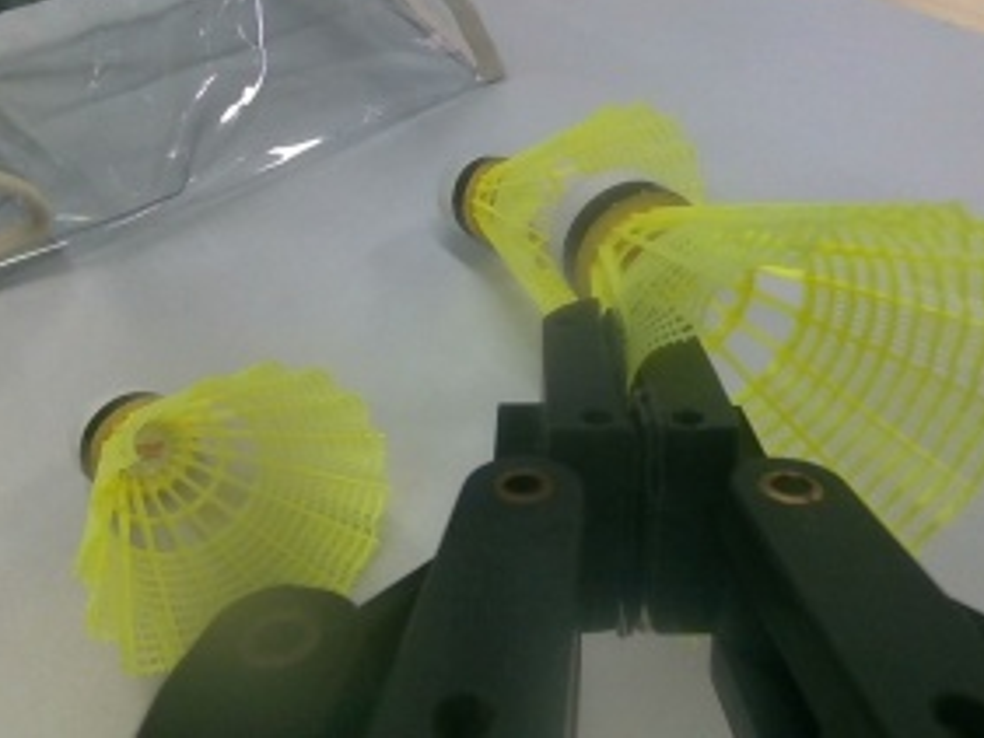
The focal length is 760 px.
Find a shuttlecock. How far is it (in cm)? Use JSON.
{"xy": [229, 466], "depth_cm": 18.6}
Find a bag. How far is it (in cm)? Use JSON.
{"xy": [96, 57], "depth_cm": 37.6}
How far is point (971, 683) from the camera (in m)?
0.049
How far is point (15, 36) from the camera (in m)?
0.407
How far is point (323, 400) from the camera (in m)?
0.164
